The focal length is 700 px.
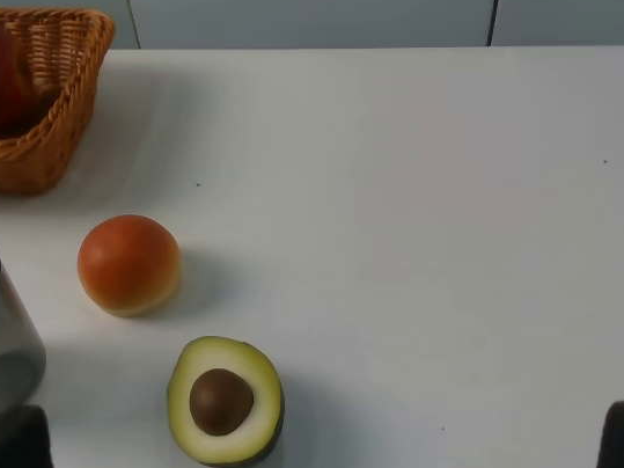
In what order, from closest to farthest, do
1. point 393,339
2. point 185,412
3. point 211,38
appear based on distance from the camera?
point 185,412
point 393,339
point 211,38

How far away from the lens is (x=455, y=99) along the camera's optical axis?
60.6 centimetres

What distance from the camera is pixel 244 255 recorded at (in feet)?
1.591

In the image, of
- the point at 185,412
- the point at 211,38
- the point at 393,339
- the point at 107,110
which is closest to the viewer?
the point at 185,412

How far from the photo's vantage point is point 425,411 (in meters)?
0.404

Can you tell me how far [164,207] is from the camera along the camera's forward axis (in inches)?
20.44

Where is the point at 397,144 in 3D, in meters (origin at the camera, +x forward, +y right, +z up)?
(0.565, 0.068, 0.072)

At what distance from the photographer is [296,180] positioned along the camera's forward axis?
53.8 centimetres

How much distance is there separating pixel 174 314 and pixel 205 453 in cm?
12.2

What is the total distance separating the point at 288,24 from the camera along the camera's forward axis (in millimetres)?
804

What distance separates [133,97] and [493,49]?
12.77 inches

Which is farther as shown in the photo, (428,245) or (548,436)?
(428,245)

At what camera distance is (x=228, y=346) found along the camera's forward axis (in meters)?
0.392

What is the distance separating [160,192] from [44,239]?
0.290 feet

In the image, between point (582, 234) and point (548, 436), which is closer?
point (548, 436)

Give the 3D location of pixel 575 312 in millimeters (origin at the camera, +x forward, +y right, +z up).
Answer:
(451, 167, -49)

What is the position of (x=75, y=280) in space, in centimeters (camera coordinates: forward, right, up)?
(47.1, -15.8, -3.1)

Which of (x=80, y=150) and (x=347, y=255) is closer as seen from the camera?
(x=347, y=255)

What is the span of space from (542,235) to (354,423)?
197 millimetres

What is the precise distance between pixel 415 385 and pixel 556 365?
0.282 feet

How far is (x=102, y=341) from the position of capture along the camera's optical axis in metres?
0.438

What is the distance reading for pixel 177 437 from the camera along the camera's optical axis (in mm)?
360

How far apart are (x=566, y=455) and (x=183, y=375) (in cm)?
21.2
